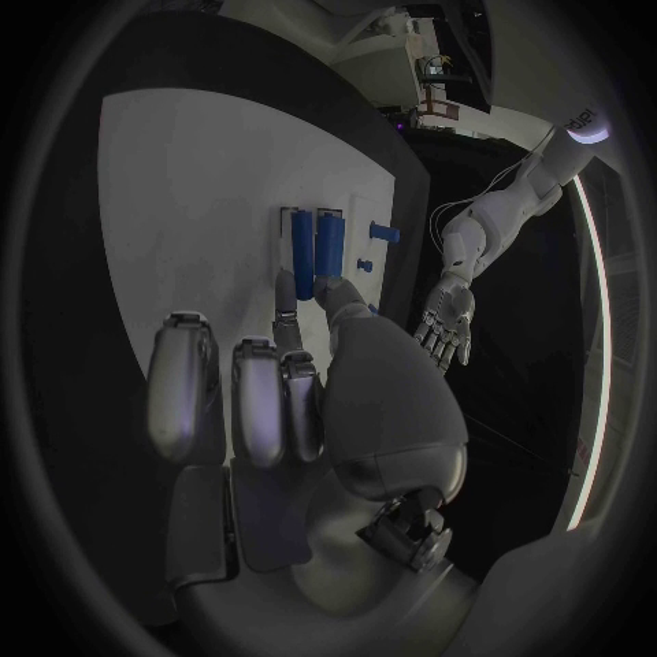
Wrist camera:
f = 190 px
As for point x=386, y=258 and point x=266, y=244, the farther away is point x=386, y=258.
As for point x=241, y=255 and point x=356, y=210, the farther away is point x=356, y=210.
As for point x=221, y=278 and point x=460, y=247, the farther away is point x=460, y=247.
Seen from the camera, point x=247, y=201 lies at a depth of 0.115 m.
Point x=460, y=247 and point x=241, y=255 sit about 0.419 m from each other.
Going straight from point x=221, y=278 to point x=247, y=201 covers 0.049 m.
